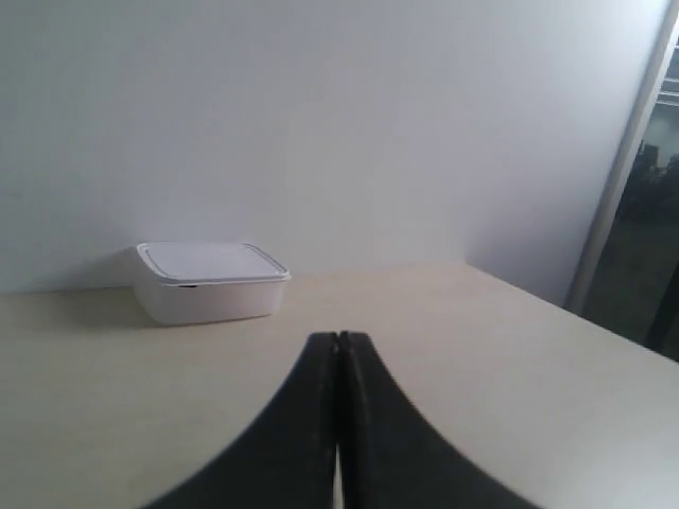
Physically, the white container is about 19.1 centimetres in length.
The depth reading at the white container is 61.9 centimetres.
